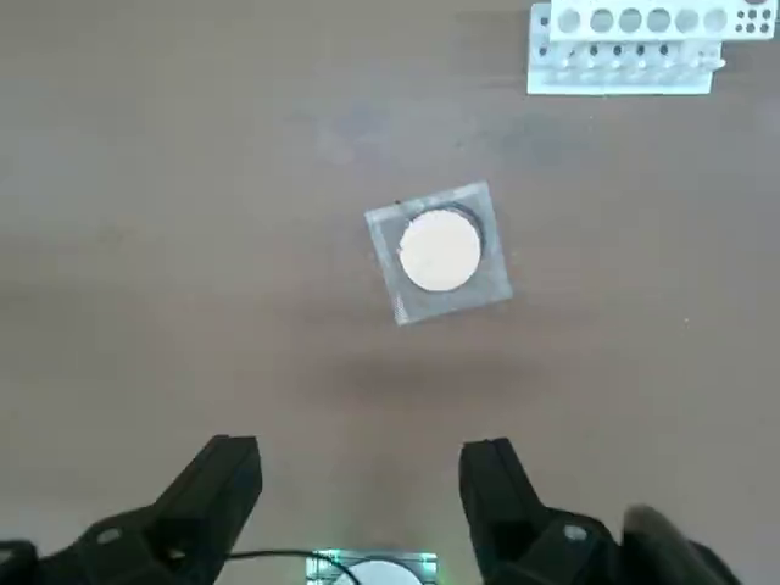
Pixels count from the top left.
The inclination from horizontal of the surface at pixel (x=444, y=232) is 1 degree.
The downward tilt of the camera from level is 79 degrees.
